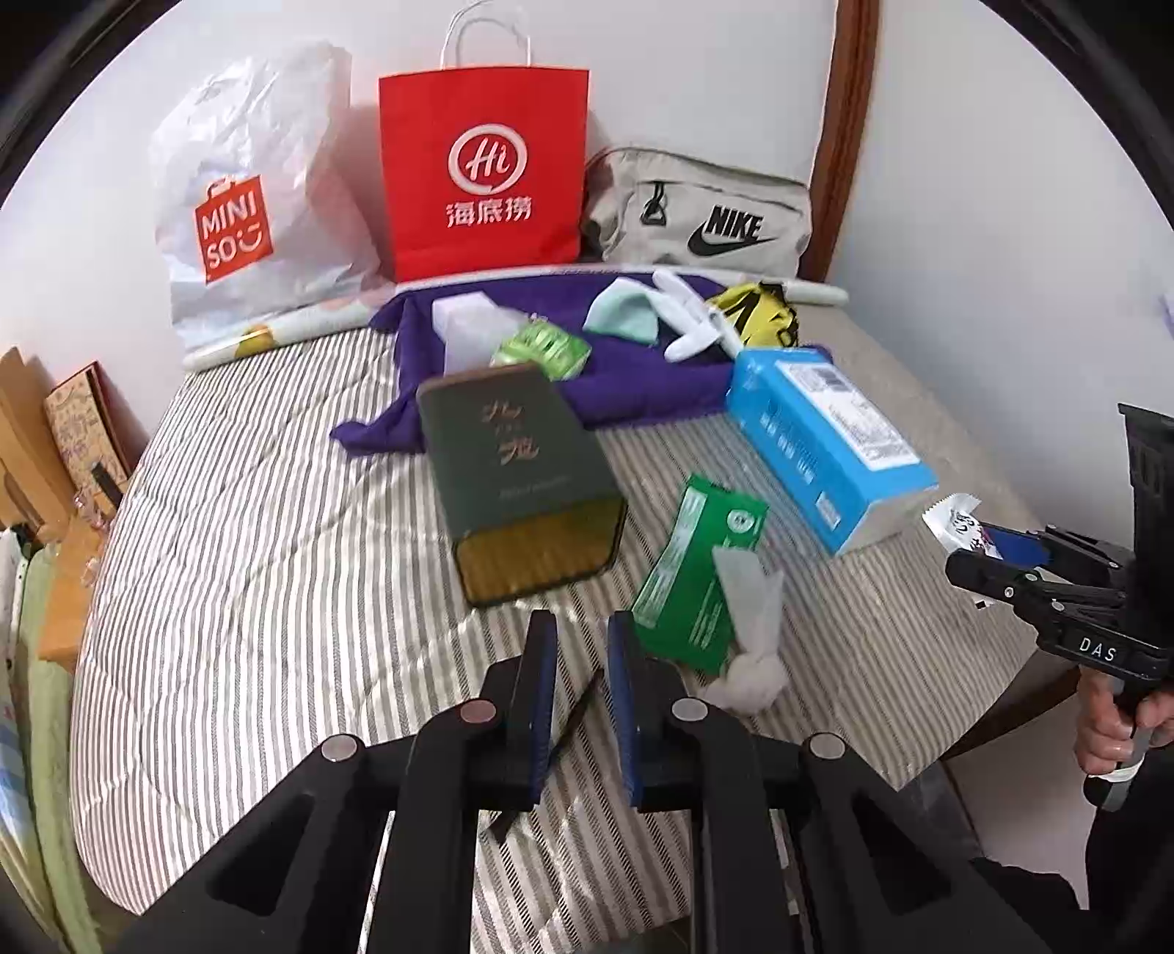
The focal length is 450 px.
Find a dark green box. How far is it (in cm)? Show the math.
Pixel: (514, 470)
Edge pixels: (436, 501), (602, 451)
Size in pixels = √((602 − 436)² + (501 − 451)²) = 173 px
Actual size ≈ 8.0 cm
Depth = focal length × actual size / size in pixels = 450 × 8.0 / 173 = 20.8 cm
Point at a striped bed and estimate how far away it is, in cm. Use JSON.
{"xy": [243, 588], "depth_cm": 21.3}
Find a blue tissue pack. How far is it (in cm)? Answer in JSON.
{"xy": [822, 441], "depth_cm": 24.6}
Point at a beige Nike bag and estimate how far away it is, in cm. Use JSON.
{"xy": [705, 221], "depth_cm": 46.9}
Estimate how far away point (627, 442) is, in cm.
31.5
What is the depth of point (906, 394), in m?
0.431
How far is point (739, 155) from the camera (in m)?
0.535
